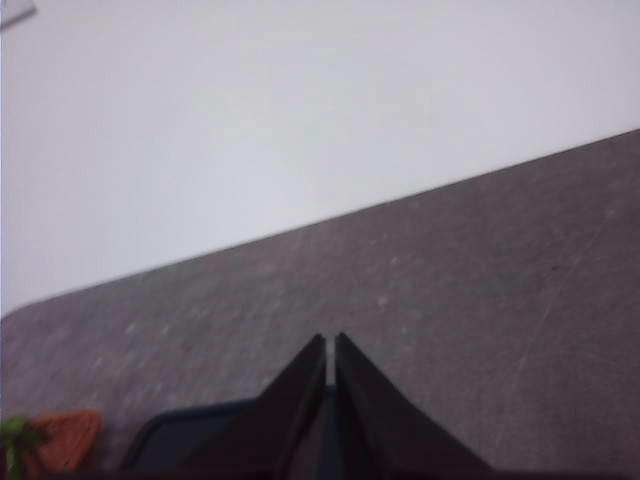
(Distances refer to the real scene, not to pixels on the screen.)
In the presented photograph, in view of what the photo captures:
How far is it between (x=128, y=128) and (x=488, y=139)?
59.4 cm

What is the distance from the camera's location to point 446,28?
25.46 inches

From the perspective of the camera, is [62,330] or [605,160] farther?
[62,330]

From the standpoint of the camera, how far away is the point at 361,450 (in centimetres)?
7.7

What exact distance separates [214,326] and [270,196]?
268mm

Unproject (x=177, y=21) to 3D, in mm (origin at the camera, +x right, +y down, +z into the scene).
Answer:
(-226, -325, 681)

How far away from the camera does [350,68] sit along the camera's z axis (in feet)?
2.25

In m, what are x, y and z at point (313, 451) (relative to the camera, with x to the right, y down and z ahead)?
(-0.003, 0.043, 0.091)

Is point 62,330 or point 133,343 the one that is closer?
point 133,343

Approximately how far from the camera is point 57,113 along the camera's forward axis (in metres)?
0.77

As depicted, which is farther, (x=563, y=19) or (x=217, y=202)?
(x=217, y=202)

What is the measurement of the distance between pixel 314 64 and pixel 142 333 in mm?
483

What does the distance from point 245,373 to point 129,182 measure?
0.48 m

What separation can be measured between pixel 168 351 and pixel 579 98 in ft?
2.27

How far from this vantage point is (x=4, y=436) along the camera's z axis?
462 mm

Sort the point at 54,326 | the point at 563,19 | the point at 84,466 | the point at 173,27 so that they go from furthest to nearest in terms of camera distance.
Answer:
the point at 54,326 → the point at 173,27 → the point at 563,19 → the point at 84,466

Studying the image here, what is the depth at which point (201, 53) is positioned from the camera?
69.8cm

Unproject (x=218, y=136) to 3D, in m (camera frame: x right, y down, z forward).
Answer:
(-0.185, -0.172, 0.760)

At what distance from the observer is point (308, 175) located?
776mm

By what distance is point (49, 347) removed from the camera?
75.9 centimetres

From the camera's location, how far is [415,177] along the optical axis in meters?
0.76

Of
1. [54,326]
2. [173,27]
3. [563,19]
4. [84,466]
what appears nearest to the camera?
[84,466]

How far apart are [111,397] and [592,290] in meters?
0.56
